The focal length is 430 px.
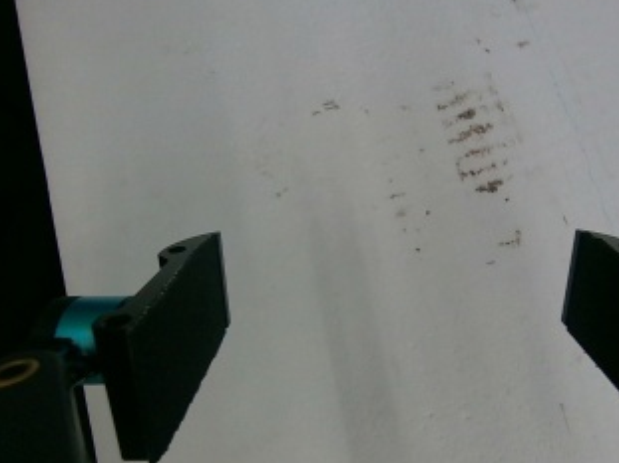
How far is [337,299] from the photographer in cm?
23.5

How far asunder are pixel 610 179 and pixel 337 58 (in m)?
0.177

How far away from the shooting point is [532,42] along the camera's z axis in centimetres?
25.4

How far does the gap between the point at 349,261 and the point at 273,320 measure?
52 mm

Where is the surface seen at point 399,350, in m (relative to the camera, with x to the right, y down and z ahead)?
(0.048, 0.064, 0.229)

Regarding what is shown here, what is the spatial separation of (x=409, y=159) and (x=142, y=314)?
0.661ft

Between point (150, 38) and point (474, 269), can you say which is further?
point (150, 38)

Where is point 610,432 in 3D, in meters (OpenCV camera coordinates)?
(0.161, 0.108, 0.217)

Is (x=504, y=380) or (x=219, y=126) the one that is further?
(x=219, y=126)

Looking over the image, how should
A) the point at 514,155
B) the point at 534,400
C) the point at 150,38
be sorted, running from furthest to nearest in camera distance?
the point at 150,38, the point at 514,155, the point at 534,400

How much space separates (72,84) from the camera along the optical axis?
26.1cm

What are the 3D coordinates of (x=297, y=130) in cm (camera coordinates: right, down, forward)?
(-0.6, -5.9, 25.1)

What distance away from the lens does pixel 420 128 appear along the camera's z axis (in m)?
0.248

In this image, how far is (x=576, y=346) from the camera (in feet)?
0.738

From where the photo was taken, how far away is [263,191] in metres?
0.246

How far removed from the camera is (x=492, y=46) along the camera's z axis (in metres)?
0.255

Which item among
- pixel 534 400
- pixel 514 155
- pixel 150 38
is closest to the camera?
pixel 534 400

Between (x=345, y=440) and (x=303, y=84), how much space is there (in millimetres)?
199

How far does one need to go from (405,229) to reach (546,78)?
130 millimetres

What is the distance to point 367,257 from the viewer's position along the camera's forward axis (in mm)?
238

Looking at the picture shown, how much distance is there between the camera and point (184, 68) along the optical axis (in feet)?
0.853

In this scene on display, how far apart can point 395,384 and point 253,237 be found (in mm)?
110
